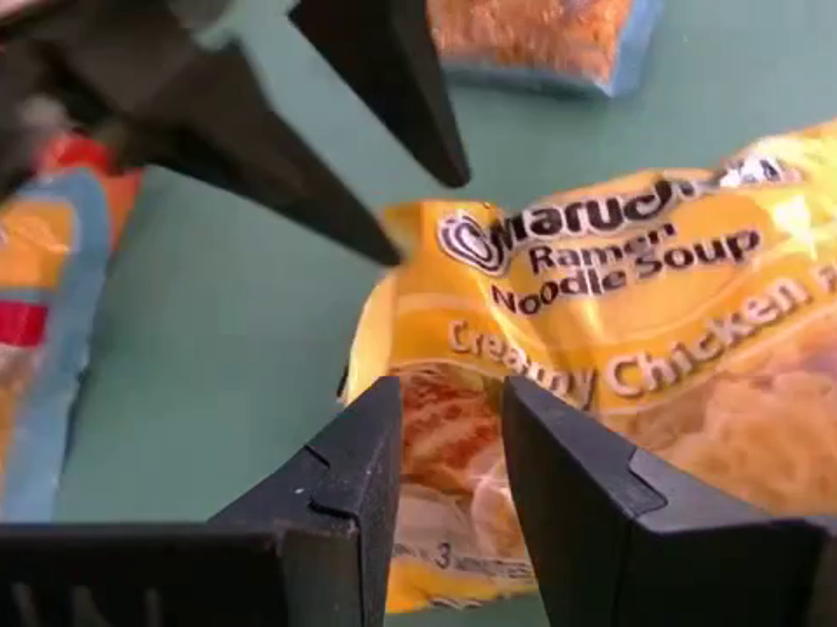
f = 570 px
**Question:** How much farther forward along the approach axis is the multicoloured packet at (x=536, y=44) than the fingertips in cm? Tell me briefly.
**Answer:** Still 15.3 centimetres.

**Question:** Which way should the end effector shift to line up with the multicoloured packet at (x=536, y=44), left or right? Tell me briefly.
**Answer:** The multicoloured packet at (x=536, y=44)? right.

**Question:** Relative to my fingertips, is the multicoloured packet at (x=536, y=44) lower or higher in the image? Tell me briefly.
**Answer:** The multicoloured packet at (x=536, y=44) is higher in the image.

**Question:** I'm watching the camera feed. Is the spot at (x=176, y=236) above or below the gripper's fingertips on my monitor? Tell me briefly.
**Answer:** The spot at (x=176, y=236) appears above the gripper's fingertips in the image.

